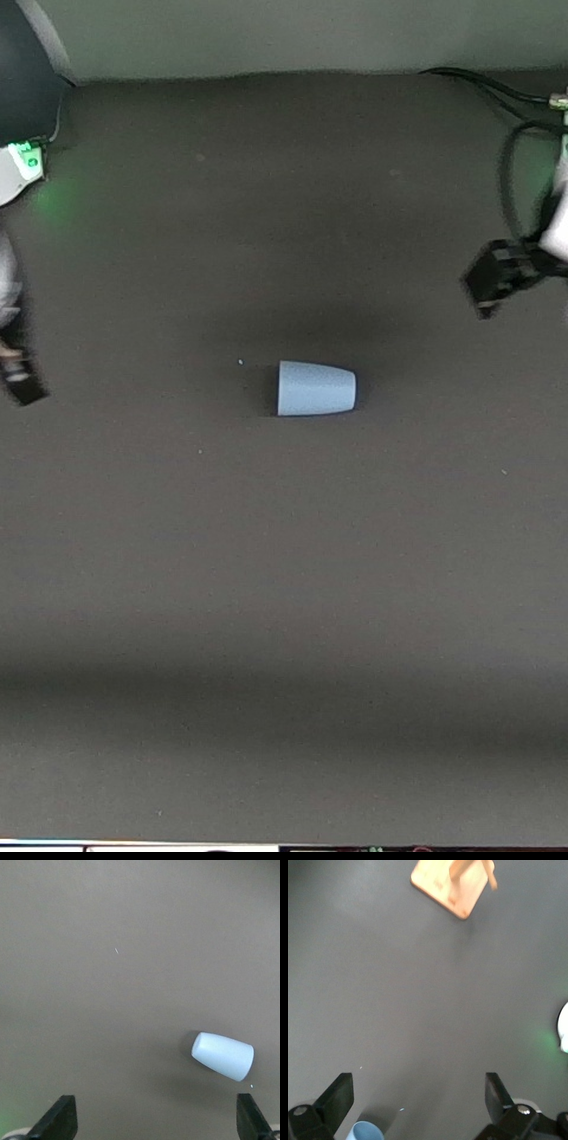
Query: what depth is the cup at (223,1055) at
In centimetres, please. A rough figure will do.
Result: 52 cm.
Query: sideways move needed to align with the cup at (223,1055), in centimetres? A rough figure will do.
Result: 10 cm to the right.
